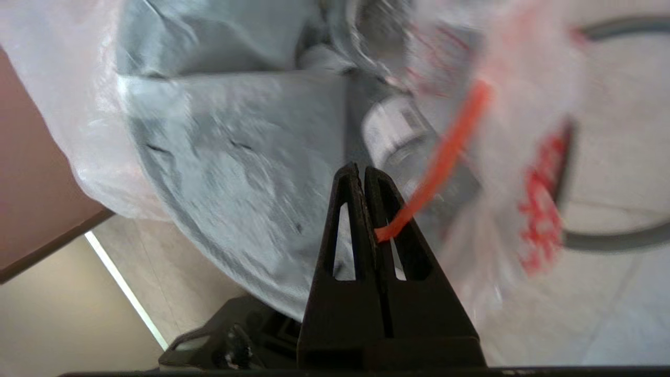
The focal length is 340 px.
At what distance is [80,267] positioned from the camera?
36.30 inches

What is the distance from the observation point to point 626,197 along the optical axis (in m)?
0.371

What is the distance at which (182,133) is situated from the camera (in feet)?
0.713

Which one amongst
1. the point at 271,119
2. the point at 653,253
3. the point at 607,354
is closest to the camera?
the point at 271,119

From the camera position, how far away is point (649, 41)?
0.298m

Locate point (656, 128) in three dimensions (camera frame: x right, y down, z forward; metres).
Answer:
(0.320, -0.063, 0.328)

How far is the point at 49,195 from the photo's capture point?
0.616 meters

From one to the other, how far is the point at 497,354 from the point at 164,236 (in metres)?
0.728

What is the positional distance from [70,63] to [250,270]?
39.5 cm

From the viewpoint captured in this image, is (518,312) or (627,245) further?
(518,312)

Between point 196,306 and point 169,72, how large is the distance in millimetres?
834

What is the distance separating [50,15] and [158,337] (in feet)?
3.333

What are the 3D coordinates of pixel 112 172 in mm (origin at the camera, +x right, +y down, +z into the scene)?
(-343, -30, 509)

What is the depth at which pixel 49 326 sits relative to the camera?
3.223 ft

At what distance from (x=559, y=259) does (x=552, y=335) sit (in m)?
0.148

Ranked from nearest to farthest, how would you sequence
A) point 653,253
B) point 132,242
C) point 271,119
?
point 271,119 < point 653,253 < point 132,242

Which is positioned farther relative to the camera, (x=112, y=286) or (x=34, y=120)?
(x=112, y=286)

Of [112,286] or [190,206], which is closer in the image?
[190,206]

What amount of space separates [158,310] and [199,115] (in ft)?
3.238

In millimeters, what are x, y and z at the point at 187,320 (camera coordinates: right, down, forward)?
(-426, 370, 957)

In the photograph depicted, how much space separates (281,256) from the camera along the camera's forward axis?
24.8 centimetres

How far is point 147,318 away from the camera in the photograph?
1036mm

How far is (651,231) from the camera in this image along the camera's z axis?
378 mm
